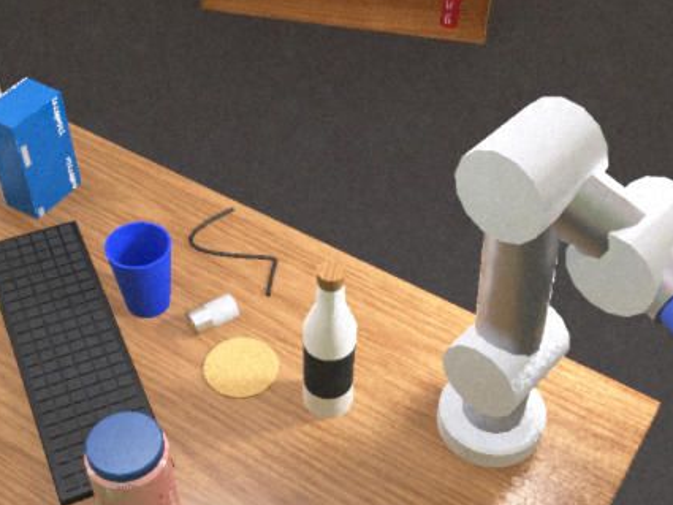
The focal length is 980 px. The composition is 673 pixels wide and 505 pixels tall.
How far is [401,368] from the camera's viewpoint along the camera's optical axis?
4.059ft

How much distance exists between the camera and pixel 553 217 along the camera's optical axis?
2.856 ft

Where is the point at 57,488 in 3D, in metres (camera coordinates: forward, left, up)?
(1.092, 0.311, -0.264)

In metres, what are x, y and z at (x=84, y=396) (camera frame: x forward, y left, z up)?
(1.177, 0.302, -0.173)

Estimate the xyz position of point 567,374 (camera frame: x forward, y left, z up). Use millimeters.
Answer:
(1235, -296, -156)

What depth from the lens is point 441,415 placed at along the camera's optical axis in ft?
3.771

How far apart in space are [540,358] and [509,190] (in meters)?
0.258

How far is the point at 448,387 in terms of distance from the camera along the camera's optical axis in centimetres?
117.5

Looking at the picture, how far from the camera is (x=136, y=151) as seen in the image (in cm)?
250.2

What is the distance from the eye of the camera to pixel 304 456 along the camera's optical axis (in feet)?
3.750

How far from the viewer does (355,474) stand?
112.8 centimetres

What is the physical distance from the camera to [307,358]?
111.6cm

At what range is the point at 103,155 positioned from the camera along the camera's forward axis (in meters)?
1.509
